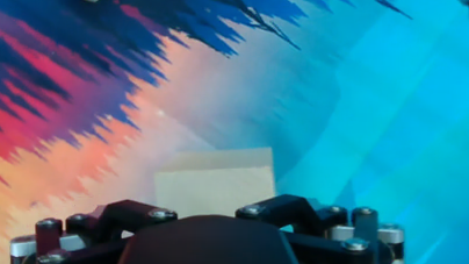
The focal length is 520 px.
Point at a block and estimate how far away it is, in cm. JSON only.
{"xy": [209, 183], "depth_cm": 25.9}
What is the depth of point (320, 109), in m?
0.312
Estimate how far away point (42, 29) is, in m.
0.331
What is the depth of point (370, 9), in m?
0.308
